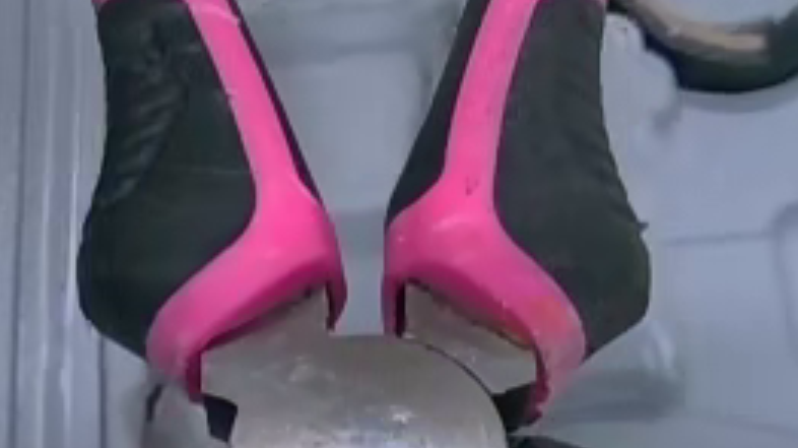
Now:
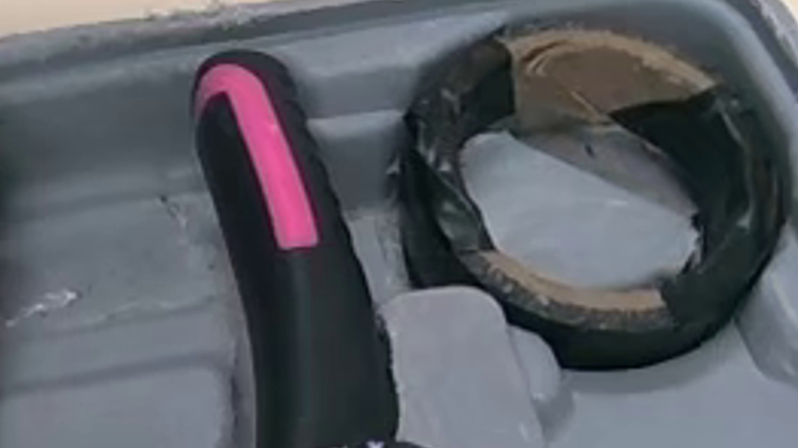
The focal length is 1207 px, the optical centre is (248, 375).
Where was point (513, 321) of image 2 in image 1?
[647, 45]
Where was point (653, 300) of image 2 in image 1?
[757, 42]
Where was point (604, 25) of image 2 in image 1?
out of view
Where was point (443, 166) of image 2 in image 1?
out of view
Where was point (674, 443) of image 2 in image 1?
[751, 154]
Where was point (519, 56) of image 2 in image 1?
out of view
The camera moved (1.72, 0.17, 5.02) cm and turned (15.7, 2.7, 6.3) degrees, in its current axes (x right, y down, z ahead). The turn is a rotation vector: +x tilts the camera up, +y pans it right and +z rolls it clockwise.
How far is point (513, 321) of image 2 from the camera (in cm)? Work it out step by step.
Same point in image 1: (647, 45)
Lens distortion: small
With the camera's turn undone = (647, 45) rotated by (-15.7, -2.7, -6.3) degrees = (552, 349)
Parallax in x = 552 - 513 = 39 px
Pixels from centre = 552 - 248 = 304 px
Depth = (focal length * move right - pixels from centre * move ahead) / parallax = (1207 * 1.72 - 304 * 5.02) / 39 = (2076.04 - 1526.08) / 39 = 549.96 / 39 = 14.1 cm
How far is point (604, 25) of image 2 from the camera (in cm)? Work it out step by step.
Same point in image 1: out of view, so can't triangulate
Depth ≈ 15.2 cm
